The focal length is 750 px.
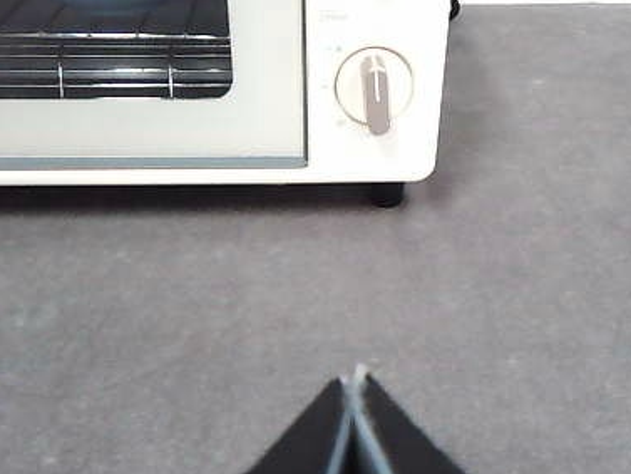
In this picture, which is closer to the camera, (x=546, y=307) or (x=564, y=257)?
(x=546, y=307)

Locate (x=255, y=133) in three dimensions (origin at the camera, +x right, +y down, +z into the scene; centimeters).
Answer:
(-2.9, -5.0, 36.4)

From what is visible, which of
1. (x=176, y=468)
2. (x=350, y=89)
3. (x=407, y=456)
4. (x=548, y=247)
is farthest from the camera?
(x=548, y=247)

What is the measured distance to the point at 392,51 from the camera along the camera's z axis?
338mm

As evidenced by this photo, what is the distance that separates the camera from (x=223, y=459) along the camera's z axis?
26.5 centimetres

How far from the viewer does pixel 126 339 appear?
12.45 inches

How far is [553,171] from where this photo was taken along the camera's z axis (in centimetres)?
44.6

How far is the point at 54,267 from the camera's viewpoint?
35.8 centimetres

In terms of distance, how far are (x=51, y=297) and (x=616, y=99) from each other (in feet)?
1.346

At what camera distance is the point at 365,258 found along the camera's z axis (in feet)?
1.203

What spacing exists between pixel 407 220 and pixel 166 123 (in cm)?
13.2

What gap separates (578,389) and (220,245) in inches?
7.10

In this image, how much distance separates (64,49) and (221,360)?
0.519 feet

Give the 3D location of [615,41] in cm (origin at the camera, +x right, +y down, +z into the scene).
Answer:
(26.1, -17.1, 64.8)

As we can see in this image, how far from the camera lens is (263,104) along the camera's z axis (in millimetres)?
356

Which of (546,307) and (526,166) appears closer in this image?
(546,307)

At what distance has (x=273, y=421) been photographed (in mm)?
279
